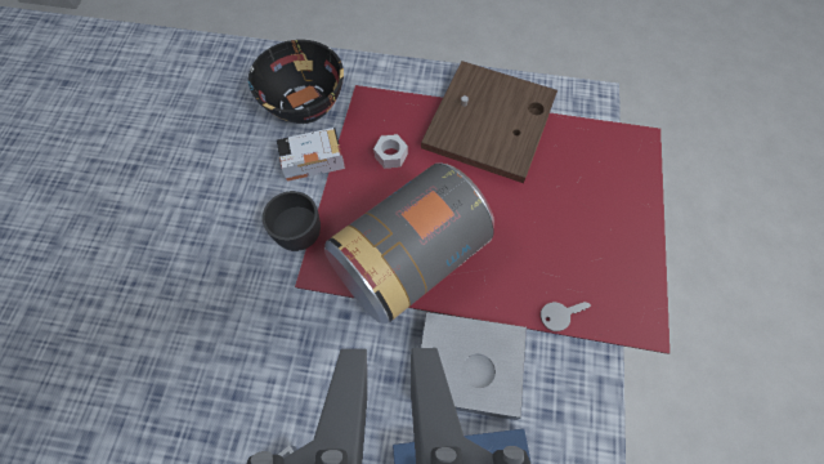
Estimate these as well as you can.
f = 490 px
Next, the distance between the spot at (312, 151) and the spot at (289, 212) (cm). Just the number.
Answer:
5.6
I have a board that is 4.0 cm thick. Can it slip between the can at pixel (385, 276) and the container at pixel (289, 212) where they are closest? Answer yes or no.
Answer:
no
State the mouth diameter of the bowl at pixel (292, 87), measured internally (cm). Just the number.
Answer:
7.8
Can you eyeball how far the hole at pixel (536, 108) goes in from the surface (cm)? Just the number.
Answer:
0.8
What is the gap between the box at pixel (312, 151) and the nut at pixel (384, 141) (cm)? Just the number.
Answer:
2.9
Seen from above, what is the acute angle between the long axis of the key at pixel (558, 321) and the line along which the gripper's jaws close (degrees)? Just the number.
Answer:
38
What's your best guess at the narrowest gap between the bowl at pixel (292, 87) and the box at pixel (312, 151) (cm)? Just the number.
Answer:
1.3
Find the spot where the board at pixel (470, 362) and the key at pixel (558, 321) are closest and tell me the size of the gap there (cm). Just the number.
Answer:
1.7
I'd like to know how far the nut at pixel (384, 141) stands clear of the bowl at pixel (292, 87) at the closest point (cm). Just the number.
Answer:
5.1
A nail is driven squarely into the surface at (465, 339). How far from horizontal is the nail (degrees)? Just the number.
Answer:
90
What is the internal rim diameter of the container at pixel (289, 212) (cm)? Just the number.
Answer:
4.0
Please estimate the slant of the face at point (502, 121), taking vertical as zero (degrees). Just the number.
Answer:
90
